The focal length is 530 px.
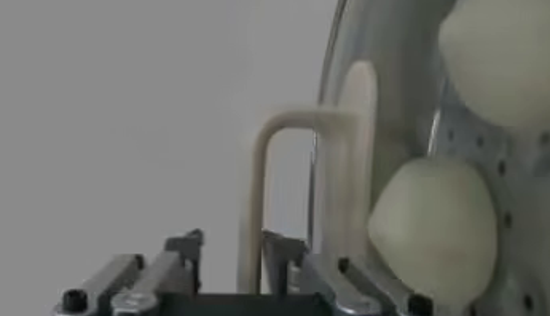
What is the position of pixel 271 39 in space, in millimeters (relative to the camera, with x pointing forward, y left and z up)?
(512, 4, 117)

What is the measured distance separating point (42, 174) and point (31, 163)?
0.015 meters

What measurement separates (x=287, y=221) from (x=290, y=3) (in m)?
0.215

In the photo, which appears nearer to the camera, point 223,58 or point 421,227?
point 421,227

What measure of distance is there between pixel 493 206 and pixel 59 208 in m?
0.384

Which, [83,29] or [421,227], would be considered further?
[83,29]

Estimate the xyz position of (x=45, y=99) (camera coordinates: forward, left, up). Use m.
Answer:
(0.482, 0.222, 0.056)

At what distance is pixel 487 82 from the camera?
21.9 cm

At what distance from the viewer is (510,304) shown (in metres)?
0.271

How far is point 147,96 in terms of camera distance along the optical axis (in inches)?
19.60

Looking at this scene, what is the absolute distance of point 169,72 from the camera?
0.499 meters

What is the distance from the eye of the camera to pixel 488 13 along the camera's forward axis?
0.210 metres

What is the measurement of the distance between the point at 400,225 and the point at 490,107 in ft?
0.281

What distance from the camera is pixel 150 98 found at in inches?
19.62

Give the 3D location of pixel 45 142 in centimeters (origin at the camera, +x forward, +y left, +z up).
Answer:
(48.6, 22.2, 1.4)

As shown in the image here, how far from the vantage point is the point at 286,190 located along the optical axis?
0.531 m

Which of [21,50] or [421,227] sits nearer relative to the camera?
[421,227]

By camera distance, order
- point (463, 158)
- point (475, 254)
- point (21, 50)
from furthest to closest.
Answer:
point (21, 50), point (463, 158), point (475, 254)

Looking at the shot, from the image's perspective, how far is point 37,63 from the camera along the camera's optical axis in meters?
0.477

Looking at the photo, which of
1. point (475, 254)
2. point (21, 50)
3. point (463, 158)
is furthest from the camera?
point (21, 50)

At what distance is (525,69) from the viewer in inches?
8.05

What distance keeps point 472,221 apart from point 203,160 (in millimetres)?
292

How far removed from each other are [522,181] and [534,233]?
0.025 m
